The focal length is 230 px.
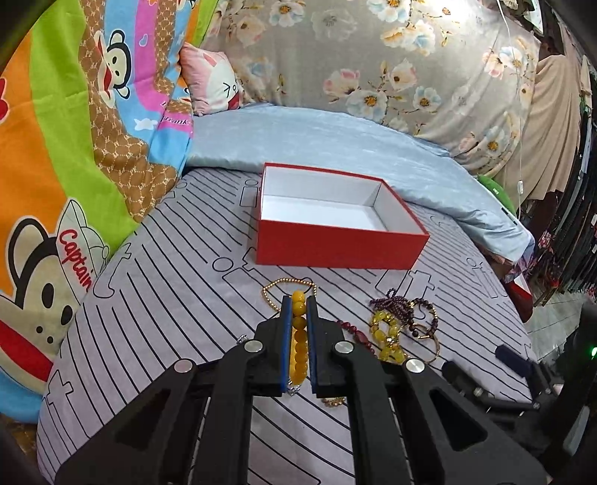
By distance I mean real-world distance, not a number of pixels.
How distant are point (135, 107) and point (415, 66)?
1218 millimetres

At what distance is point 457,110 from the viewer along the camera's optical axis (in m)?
0.89

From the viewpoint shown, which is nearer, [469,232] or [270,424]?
[270,424]

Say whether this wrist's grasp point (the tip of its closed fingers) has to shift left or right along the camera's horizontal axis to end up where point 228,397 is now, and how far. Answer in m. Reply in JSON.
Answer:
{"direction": "left", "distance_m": 0.020}

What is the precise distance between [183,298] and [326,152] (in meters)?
0.51

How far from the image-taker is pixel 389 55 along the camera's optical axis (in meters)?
0.78

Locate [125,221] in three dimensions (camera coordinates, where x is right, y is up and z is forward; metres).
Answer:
(-0.286, 0.035, 0.301)

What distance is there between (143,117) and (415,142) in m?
1.24

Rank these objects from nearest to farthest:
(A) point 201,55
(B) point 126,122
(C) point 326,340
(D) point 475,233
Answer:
(C) point 326,340 < (B) point 126,122 < (D) point 475,233 < (A) point 201,55

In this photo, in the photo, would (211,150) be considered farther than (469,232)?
No

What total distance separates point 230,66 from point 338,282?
113.3 cm

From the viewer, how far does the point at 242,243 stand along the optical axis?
0.30 m

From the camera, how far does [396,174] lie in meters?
0.56

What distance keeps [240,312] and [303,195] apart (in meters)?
0.26

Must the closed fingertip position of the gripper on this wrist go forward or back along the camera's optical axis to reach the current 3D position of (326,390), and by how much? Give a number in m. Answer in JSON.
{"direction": "back", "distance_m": 0.066}

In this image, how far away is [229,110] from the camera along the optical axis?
0.91 metres

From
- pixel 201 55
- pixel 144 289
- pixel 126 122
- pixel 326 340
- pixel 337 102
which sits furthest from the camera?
pixel 337 102

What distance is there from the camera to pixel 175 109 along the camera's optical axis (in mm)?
553

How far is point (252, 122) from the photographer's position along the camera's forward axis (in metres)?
0.72

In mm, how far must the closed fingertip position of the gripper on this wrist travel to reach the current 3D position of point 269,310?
111

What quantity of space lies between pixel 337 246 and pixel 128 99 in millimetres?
556

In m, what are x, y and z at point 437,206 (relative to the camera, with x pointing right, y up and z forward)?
(0.350, 0.092, 0.500)

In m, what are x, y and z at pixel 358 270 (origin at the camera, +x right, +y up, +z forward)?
(0.080, -0.037, 0.298)

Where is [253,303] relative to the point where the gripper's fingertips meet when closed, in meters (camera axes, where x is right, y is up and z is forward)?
(-0.047, -0.030, 0.102)

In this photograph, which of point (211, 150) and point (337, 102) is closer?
point (211, 150)

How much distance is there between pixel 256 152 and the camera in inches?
19.13

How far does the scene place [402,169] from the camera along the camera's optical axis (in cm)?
61.8
